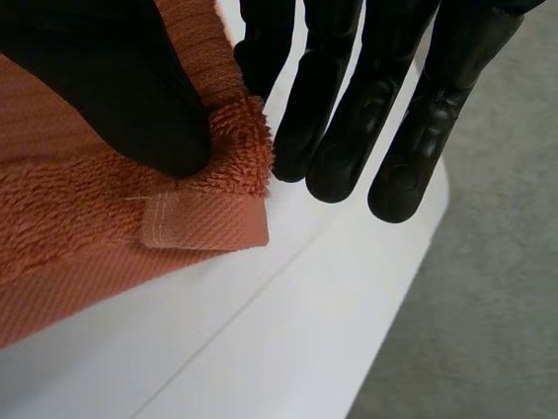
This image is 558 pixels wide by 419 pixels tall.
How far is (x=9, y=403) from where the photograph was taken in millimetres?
132

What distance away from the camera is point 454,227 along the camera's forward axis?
65.9 cm

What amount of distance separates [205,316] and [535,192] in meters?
0.564

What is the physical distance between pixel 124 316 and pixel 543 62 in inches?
22.98

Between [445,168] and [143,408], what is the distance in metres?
0.583

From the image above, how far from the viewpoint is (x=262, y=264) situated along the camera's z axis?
0.238 m

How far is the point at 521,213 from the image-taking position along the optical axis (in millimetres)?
594

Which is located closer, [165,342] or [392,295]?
[165,342]

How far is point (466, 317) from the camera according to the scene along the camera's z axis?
716 mm

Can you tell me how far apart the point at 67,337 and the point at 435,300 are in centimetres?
71.0

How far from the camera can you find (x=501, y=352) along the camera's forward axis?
2.317 ft

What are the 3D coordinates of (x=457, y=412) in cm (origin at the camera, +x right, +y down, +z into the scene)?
(37.8, 43.0, 81.7)

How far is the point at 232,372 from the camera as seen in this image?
0.208m

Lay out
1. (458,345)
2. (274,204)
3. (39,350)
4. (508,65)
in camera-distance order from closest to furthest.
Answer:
1. (39,350)
2. (274,204)
3. (508,65)
4. (458,345)

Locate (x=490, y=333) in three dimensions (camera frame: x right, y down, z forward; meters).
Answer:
(0.384, 0.225, 0.704)

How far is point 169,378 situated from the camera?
0.590 feet

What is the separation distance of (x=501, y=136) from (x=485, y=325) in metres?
0.347

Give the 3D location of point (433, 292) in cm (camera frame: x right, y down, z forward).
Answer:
(29.0, 15.5, 73.2)

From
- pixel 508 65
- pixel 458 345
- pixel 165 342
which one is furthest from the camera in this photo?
pixel 458 345

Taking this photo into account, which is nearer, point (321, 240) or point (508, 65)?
point (321, 240)

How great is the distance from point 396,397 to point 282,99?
2.782 ft

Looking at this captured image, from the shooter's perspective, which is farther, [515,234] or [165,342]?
[515,234]

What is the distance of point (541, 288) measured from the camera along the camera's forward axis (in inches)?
24.53
